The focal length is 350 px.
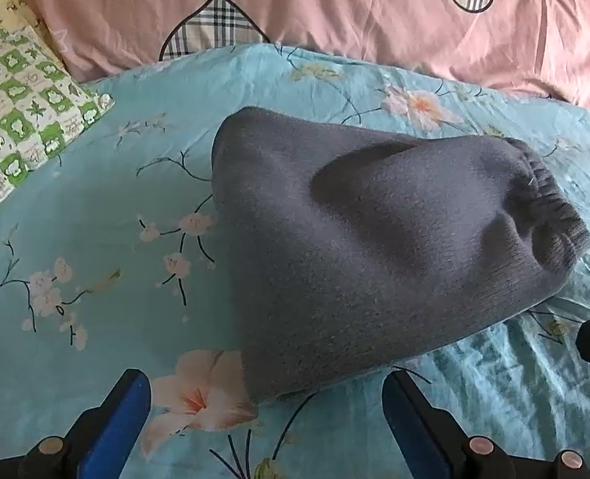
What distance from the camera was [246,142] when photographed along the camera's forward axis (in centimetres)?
21.5

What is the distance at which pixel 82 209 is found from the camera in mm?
287

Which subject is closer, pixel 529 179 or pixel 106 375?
pixel 106 375

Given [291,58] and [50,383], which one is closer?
[50,383]

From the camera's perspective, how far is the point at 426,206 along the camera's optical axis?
7.59 inches

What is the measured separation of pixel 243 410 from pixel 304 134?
0.169m

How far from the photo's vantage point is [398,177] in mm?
202

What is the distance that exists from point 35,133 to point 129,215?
0.781 ft

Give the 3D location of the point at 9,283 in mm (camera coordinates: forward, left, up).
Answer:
(219, 234, -29)

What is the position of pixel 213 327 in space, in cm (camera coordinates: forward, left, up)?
(19.8, 4.8, -5.1)

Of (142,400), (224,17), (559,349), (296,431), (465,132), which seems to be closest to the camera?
(142,400)

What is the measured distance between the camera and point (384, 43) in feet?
1.573

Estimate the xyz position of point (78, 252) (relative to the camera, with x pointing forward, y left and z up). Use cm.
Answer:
(24.5, 17.4, -0.7)

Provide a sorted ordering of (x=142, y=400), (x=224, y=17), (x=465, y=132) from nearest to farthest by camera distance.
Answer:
1. (x=142, y=400)
2. (x=465, y=132)
3. (x=224, y=17)

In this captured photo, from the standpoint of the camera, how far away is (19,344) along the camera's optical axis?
0.179 m

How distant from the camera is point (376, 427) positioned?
15.3 cm

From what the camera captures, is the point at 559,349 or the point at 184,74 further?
the point at 184,74

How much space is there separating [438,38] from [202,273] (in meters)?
0.518

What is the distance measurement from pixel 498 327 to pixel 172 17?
22.18 inches

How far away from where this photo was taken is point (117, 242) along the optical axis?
0.253 meters

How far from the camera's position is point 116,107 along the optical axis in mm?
449

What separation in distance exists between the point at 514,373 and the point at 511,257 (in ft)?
0.229

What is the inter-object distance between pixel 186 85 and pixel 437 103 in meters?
0.348
